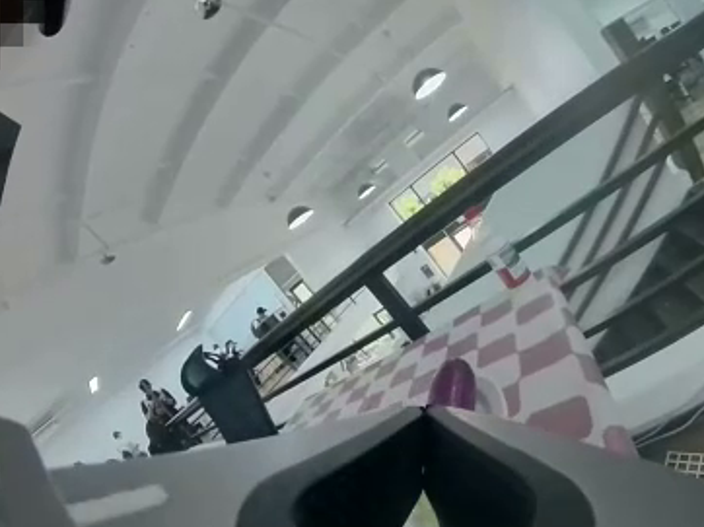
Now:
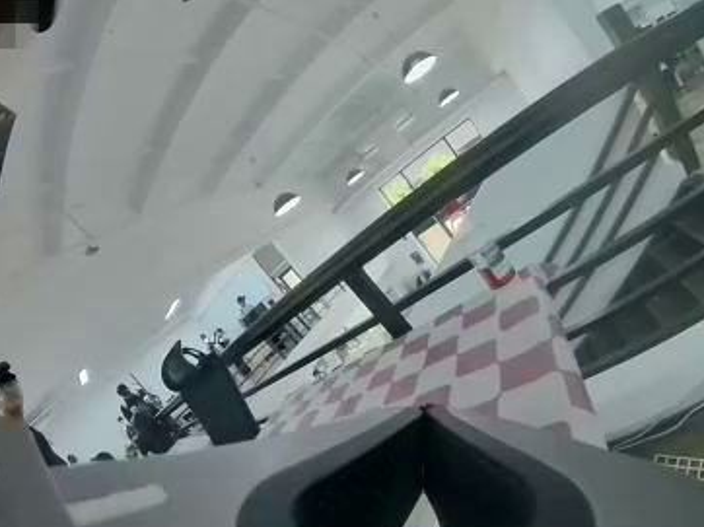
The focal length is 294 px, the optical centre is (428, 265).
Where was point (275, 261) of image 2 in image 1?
[286, 274]
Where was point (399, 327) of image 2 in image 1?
[417, 330]
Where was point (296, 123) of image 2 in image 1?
[309, 138]
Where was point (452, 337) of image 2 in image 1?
[471, 334]
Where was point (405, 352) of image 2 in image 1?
[426, 351]
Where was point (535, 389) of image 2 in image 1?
[553, 372]
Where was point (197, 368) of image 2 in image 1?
[218, 372]
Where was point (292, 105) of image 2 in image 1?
[305, 121]
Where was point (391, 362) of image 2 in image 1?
[413, 360]
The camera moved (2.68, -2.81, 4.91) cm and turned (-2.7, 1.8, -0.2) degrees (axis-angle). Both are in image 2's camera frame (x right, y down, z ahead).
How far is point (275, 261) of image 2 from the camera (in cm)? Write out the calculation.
In image 1: (286, 274)
Lens distortion: too large to triangulate
Estimated depth ≈ 544.3 cm
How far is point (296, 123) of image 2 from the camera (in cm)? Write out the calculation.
In image 1: (309, 138)
Lens distortion: too large to triangulate
Estimated depth ≈ 445.7 cm
